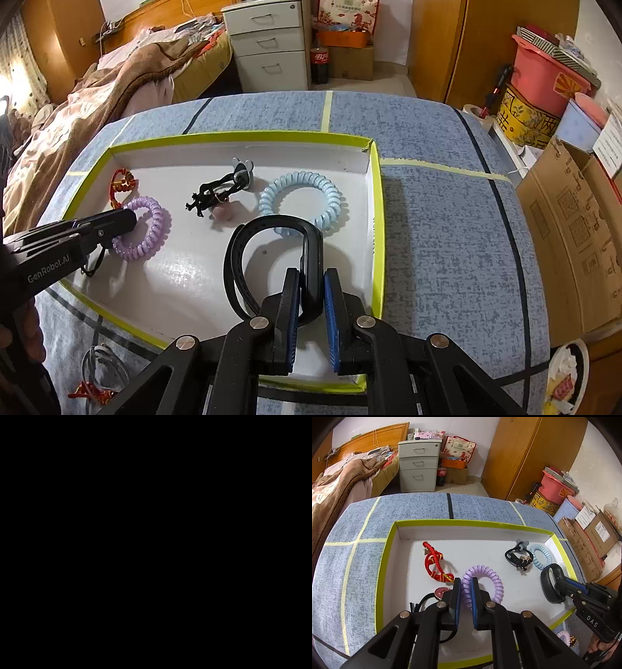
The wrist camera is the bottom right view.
[request] Of the two, the spot at column 396, row 486 and the spot at column 524, row 568, which one is farther back?
A: the spot at column 524, row 568
B: the spot at column 396, row 486
[reply] B
[request] does the spot at column 400, row 593 exceed 20 cm in distance from the camera
A: Yes
B: No
[reply] B
[request] Estimate the camera's range to the spot at column 434, row 531.
A: 14.7 cm
B: 7.7 cm
[reply] A
[request] From where this photo was taken, how far away is the spot at column 426, row 481?
A: 35.7 cm
B: 59.9 cm
C: 168.4 cm
D: 100.4 cm
[reply] D
[request] How far are the spot at column 400, row 593 and the spot at column 417, row 500 from each other?
A: 5.0 cm
B: 11.2 cm
C: 16.8 cm
D: 7.5 cm
[reply] C
[request] Can you tell how far the spot at column 417, row 500 is from the camera?
A: 19.9 cm
B: 13.3 cm
C: 9.0 cm
D: 29.6 cm
[reply] A
[request] What distance is the spot at column 514, row 485 from the camera at?
A: 80.9 cm
B: 142.3 cm
[reply] A
[request] how far away is the spot at column 434, row 531 from the spot at column 524, row 568
A: 25.5 cm
B: 6.3 cm
C: 12.7 cm
[reply] C
